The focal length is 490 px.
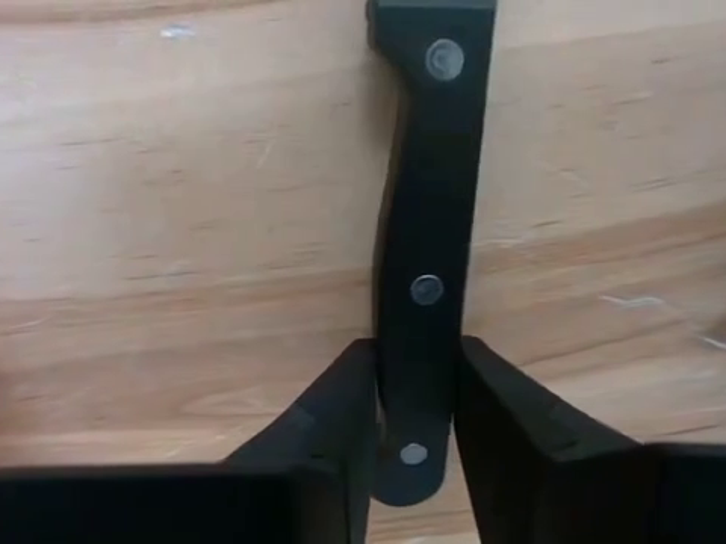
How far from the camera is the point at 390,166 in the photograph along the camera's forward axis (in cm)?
8.6

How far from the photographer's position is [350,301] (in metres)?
0.097

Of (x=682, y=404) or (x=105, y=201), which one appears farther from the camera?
(x=682, y=404)

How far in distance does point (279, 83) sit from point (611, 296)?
2.99 inches

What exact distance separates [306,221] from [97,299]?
4.4cm

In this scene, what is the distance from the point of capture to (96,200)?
8.7cm

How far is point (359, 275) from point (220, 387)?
3.9cm

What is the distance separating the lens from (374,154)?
0.284 ft

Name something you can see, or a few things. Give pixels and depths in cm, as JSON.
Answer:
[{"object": "black riveted knife handle", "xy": [428, 227], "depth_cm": 8.7}]

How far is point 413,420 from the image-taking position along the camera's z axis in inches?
3.85

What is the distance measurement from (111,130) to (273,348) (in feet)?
0.164

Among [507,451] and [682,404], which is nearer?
[507,451]

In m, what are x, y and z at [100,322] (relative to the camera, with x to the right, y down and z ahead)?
(-0.052, 0.010, 0.096)

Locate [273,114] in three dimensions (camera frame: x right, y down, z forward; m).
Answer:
(-0.015, -0.027, 0.083)

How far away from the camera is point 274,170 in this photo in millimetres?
86

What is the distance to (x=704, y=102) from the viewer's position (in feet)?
0.278

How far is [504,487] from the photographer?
2.81 inches
